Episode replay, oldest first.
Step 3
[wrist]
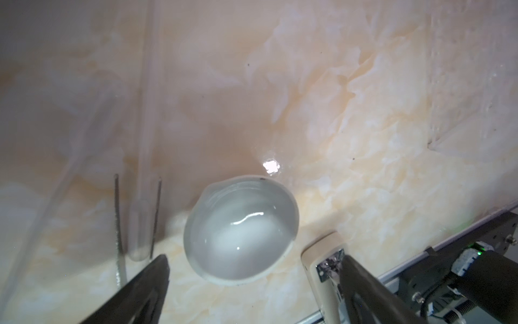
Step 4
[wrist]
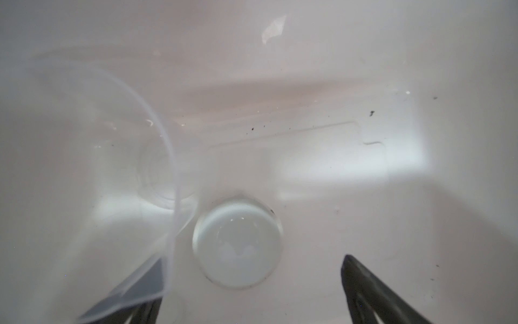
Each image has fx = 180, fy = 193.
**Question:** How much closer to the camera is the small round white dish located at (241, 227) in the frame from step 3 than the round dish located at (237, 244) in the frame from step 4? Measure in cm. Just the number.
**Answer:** 2.1

